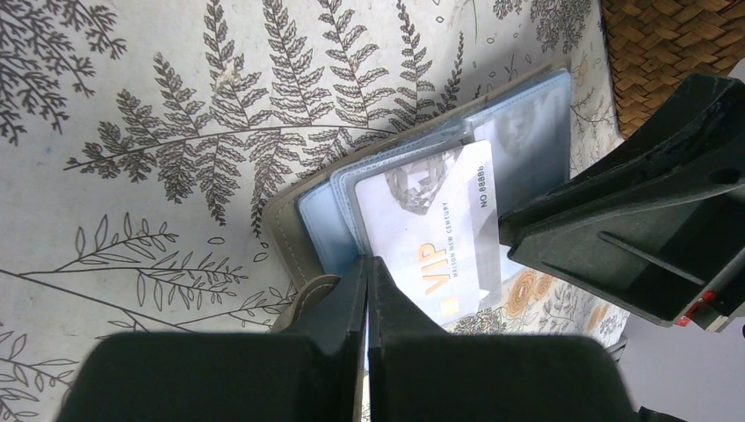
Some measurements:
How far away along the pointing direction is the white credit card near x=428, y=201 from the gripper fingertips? approximately 1.8 cm
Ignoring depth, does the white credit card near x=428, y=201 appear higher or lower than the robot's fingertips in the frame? higher
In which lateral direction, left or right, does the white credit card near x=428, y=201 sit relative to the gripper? right
